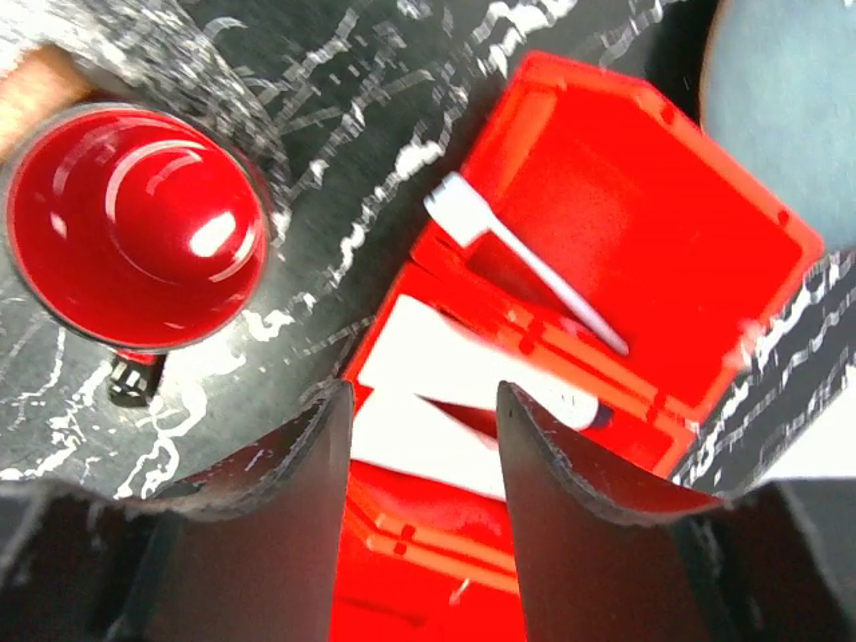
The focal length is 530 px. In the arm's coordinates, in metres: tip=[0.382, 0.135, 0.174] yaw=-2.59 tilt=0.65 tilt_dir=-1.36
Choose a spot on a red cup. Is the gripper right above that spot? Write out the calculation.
Red cup: at (138, 220)
Going straight down, the gripper lands at: (359, 289)
Offset right in the image ≈ -0.106 m
Offset up in the image ≈ 0.044 m
Image right, in the arm's axes = (cos(yaw), sin(yaw)) = (cos(-2.59), sin(-2.59)) = (-0.852, -0.524)
Image up, in the arm's axes = (-sin(yaw), cos(yaw)) = (0.524, -0.852)
Move = offset right × image right + offset up × image up = -0.106 × (-0.852, -0.524) + 0.044 × (0.524, -0.852) = (0.113, 0.018) m
New position = tip + move = (0.382, 0.135) + (0.113, 0.018) = (0.495, 0.153) m
Distance to move = √(0.113² + 0.018²) = 0.114 m
Lined up (within 0.02 m)? 0.114 ≥ 0.02, so no
